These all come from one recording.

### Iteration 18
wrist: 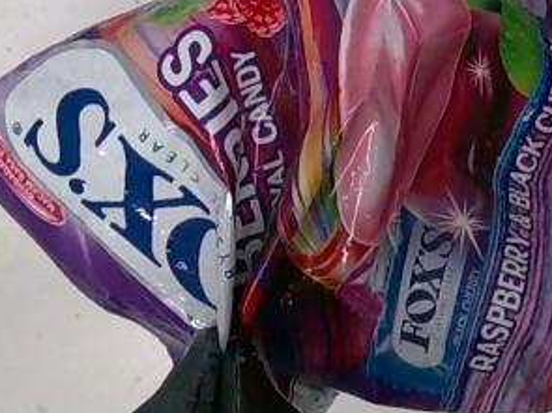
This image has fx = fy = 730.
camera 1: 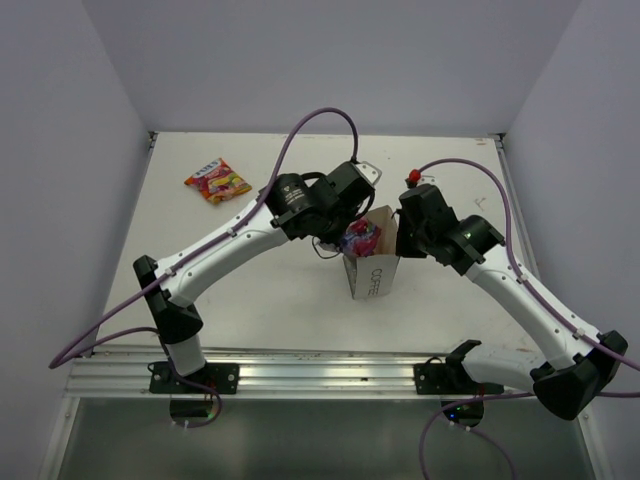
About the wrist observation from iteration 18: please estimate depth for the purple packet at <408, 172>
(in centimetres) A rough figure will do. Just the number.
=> 14

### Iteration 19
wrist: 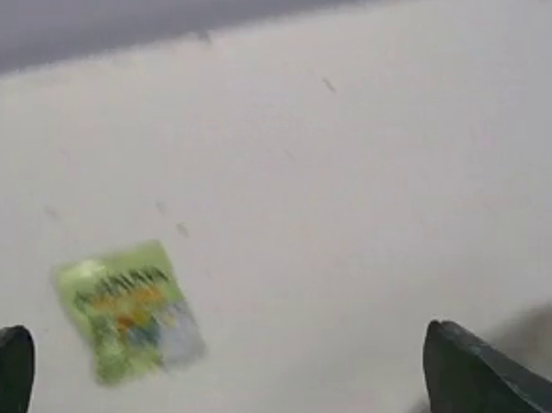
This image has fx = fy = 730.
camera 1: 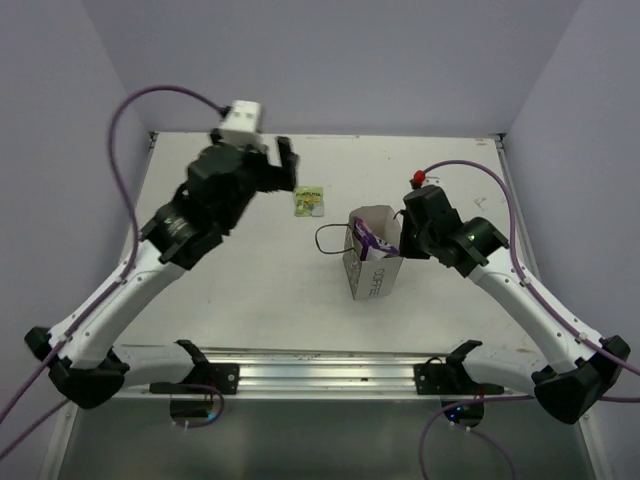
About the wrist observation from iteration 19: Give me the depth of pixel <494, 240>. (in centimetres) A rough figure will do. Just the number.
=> 63
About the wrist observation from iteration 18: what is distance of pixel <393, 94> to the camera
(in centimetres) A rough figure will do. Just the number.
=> 13
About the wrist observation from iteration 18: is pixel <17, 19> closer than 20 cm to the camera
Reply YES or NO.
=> NO
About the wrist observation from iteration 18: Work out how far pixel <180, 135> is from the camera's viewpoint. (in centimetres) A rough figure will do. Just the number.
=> 13
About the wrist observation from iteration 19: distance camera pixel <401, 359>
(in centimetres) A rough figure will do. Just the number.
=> 56
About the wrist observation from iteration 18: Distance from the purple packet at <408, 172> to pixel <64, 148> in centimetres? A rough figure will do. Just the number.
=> 6
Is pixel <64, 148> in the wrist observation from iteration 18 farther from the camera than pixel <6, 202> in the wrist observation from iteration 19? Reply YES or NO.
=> NO
